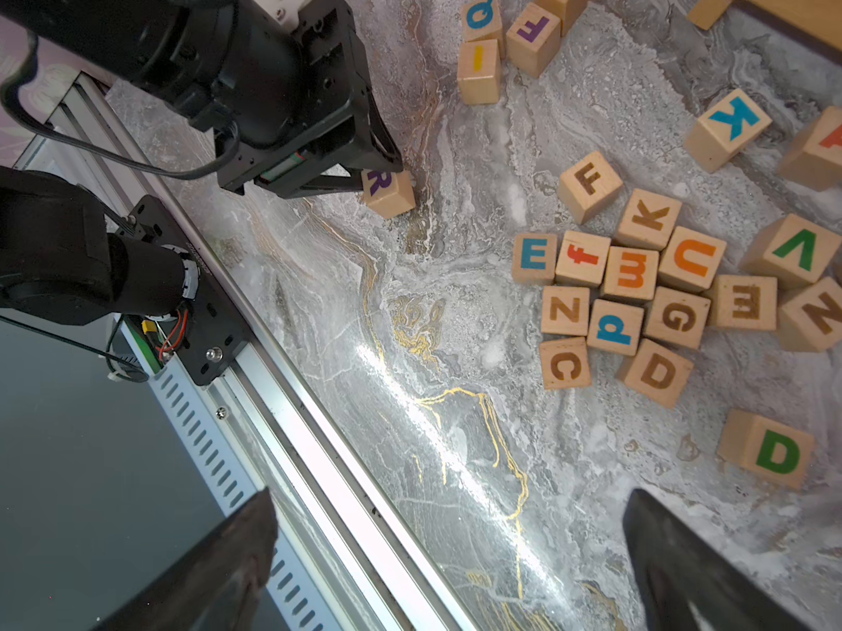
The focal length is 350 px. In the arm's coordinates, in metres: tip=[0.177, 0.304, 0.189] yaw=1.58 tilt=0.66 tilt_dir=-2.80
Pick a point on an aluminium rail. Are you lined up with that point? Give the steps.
Aluminium rail: pixel (289, 384)
Where the gripper would land if it went straight down: (502, 422)
Offset right in the image ≈ -0.189 m
Offset up in the image ≈ 0.022 m
Image right, in the arm's axes = (cos(yaw), sin(yaw)) = (cos(1.58), sin(1.58)) = (-0.009, 1.000)
Image up, in the arm's axes = (-sin(yaw), cos(yaw)) = (-1.000, -0.009)
Move = offset right * image right + offset up * image up = -0.189 * (-0.009, 1.000) + 0.022 * (-1.000, -0.009) = (-0.020, -0.189) m
Goal = tip + move = (0.177, 0.304) + (-0.020, -0.189) = (0.157, 0.115) m
Length of the move = sqrt((-0.020)^2 + (-0.189)^2) = 0.190 m
Lined up (within 0.02 m)? 0.190 >= 0.02, so no
